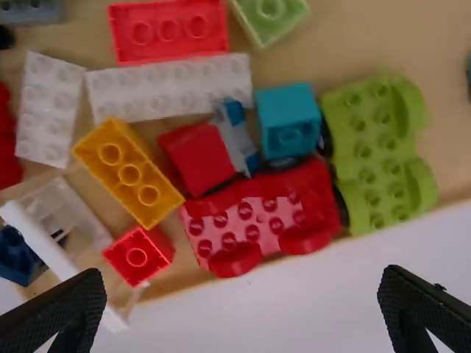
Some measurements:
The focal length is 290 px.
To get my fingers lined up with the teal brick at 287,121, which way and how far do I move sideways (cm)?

right by 2.4

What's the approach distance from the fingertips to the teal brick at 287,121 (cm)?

8.6

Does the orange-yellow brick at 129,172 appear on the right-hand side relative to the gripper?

no

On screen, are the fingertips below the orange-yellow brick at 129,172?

yes

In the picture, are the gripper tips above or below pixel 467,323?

above

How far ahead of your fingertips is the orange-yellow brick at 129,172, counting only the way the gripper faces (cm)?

8.6

